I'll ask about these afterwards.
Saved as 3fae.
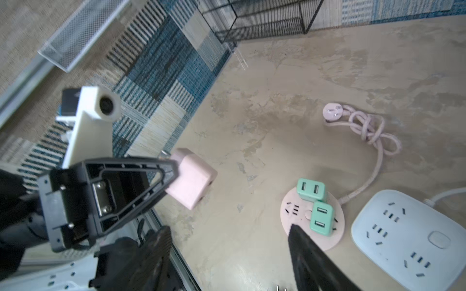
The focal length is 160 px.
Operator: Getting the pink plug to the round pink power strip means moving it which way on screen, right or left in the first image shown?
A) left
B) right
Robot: B
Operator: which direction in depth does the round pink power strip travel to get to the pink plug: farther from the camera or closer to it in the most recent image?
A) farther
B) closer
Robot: B
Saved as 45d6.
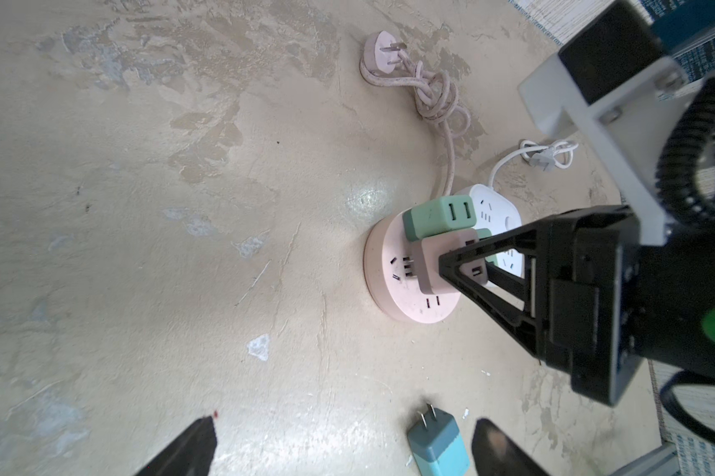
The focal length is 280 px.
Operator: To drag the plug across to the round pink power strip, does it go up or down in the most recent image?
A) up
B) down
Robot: B
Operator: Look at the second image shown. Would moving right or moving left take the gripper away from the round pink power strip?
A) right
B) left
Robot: B
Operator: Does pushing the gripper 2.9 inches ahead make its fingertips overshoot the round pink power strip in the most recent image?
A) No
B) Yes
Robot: A
